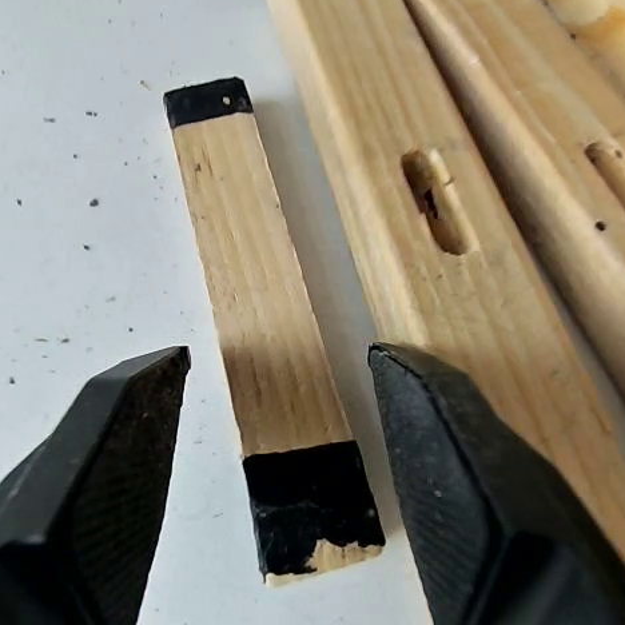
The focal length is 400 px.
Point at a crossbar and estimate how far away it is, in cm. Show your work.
Position in the image: (257, 318)
Endpoints: (225, 79), (325, 569)
Size in pixels = √((325 - 225)² + (569 - 79)²) = 500 px
Real size ≈ 14.5 cm
Distance = focal length × real size / size in pixels = 400 × 14.5 / 500 = 11.6 cm
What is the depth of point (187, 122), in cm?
12.9
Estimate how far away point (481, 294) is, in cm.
9.9
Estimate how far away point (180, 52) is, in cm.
16.0
